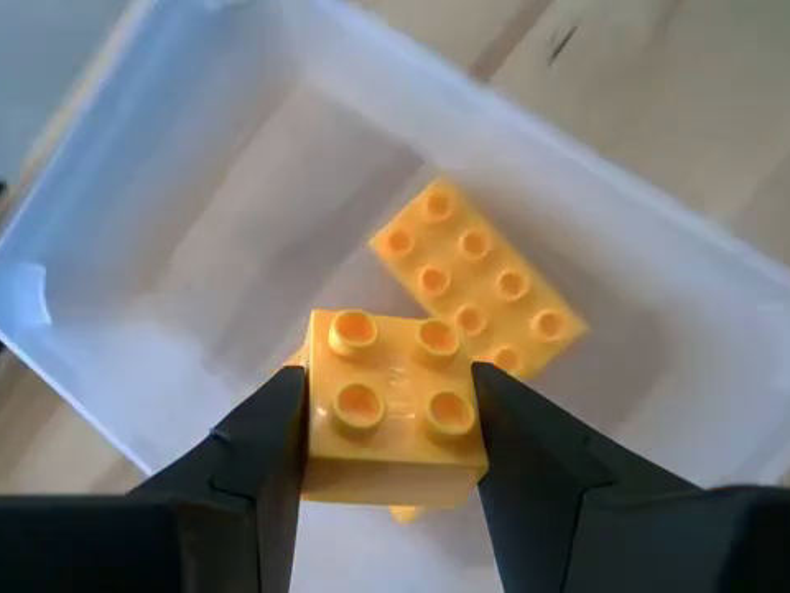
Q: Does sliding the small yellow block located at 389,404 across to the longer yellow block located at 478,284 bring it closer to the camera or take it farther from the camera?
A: Farther.
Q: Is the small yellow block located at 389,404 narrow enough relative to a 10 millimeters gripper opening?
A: No.
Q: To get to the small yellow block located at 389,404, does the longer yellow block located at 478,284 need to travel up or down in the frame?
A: Down.
